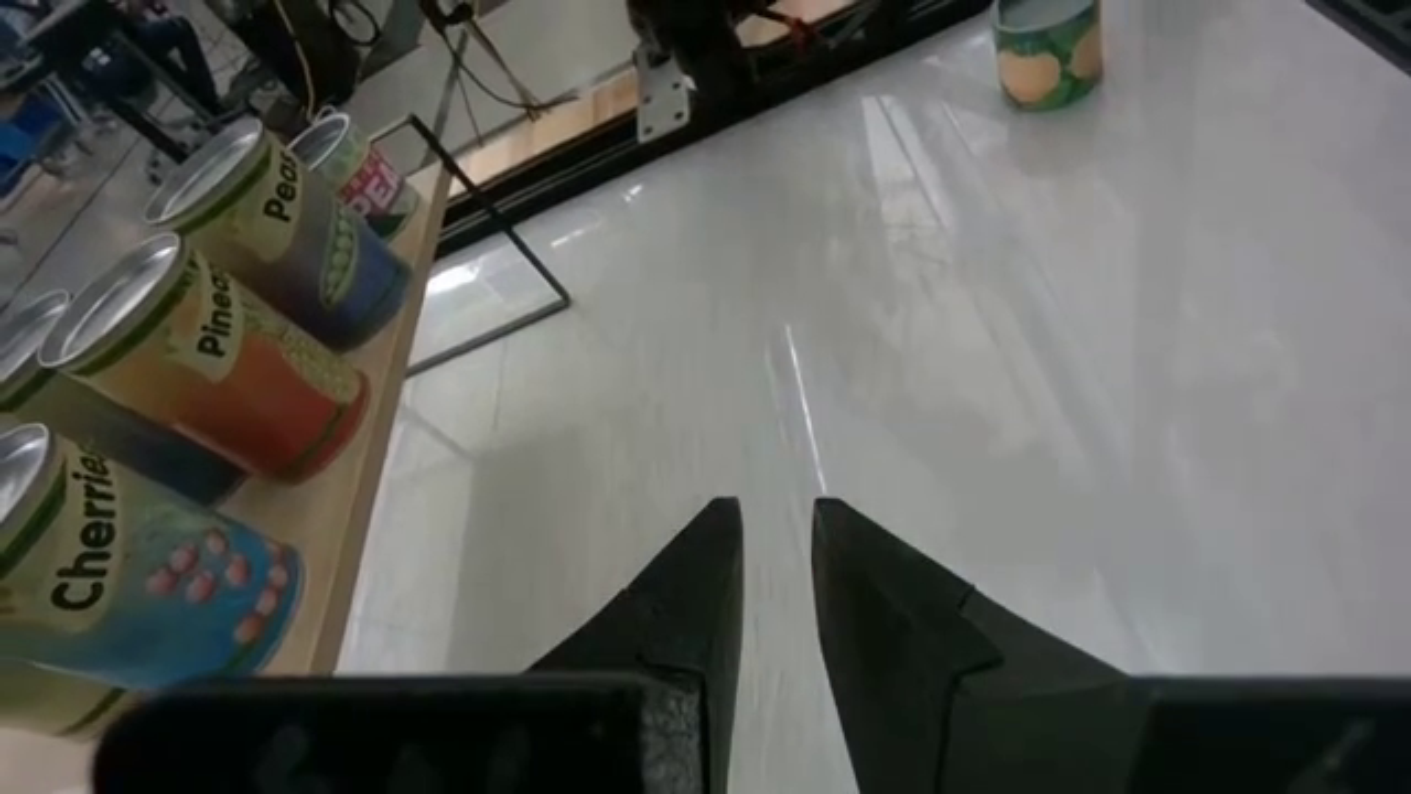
the small can near 168,338 width estimate:
6.1 cm
less depth (the silver-topped can near 336,151 vs the greenish can near 1061,78):
The silver-topped can
lens-to-small can near 168,338 distance:
26.3 cm
